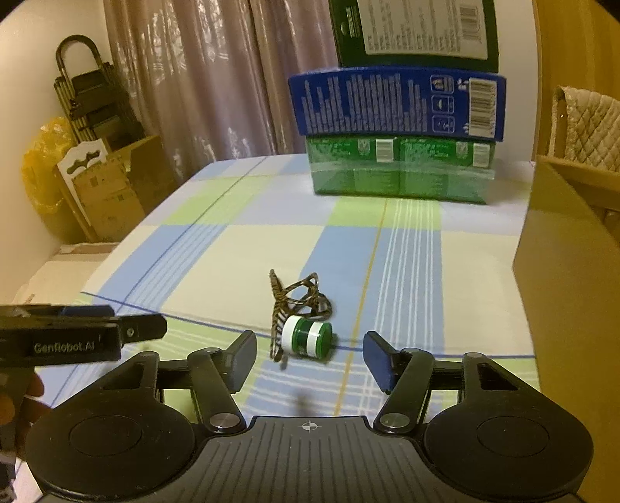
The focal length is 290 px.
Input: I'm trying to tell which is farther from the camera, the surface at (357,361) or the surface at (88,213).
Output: The surface at (88,213)
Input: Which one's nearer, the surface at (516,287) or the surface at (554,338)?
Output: The surface at (554,338)
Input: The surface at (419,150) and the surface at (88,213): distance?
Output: Approx. 134.5 cm
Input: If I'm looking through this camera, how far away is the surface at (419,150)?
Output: Approx. 33.6 cm
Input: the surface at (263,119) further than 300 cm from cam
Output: No
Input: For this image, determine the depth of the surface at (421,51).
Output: Approx. 25.3 cm
